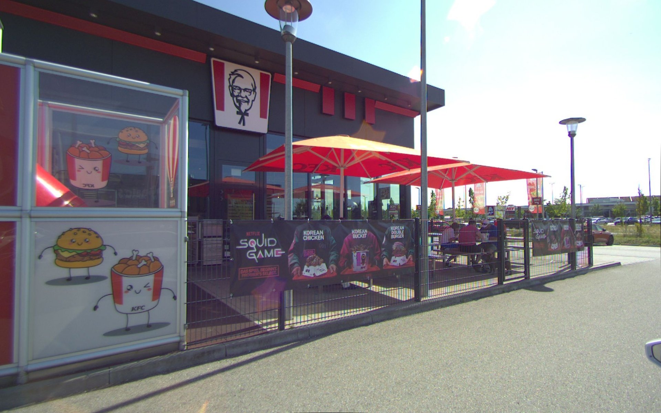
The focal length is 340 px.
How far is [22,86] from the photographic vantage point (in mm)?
2738

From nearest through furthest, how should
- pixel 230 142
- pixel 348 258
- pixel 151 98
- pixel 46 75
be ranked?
pixel 46 75
pixel 151 98
pixel 348 258
pixel 230 142

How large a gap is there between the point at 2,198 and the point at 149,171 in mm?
1605

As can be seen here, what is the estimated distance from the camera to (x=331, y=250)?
14.6ft

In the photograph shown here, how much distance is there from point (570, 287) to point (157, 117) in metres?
7.89

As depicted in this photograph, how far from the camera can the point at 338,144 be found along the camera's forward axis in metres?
5.89

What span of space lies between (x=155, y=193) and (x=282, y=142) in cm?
175

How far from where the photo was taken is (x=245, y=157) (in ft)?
35.6

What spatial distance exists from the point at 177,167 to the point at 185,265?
6365 millimetres

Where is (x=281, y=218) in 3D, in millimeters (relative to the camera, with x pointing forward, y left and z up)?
(4446, 671, -122)

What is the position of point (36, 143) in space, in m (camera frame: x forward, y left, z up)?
(3.67, 3.21, 0.68)

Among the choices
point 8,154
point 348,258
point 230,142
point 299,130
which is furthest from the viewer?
point 299,130

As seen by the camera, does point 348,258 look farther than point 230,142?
No

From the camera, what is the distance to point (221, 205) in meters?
10.3

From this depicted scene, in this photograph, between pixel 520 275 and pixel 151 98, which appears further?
pixel 520 275

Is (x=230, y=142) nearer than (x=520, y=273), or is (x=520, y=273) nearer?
(x=520, y=273)

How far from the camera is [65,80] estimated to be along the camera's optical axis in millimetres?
2966

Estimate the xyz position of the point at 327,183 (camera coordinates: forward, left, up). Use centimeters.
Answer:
(1648, 29, 117)

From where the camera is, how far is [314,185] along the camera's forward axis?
15.5 metres

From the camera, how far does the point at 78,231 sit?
297cm

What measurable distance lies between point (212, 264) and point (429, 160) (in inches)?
247

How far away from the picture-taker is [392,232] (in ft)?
16.8

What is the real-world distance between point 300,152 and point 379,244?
14.5 ft
